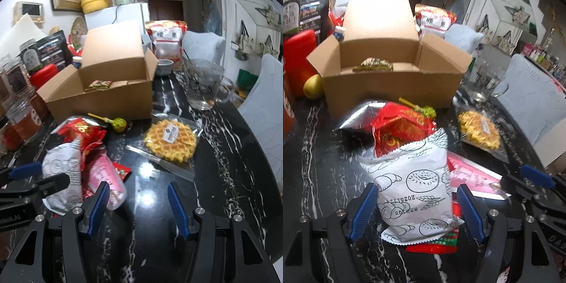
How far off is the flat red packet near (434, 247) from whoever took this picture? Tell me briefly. Maybe 121 mm.
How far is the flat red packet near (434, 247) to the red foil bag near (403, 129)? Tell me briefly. Roughly 140 mm.
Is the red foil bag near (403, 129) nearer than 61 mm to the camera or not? No.
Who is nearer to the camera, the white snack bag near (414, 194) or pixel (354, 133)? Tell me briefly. That's the white snack bag near (414, 194).
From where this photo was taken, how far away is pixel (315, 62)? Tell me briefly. Close to 117 mm.
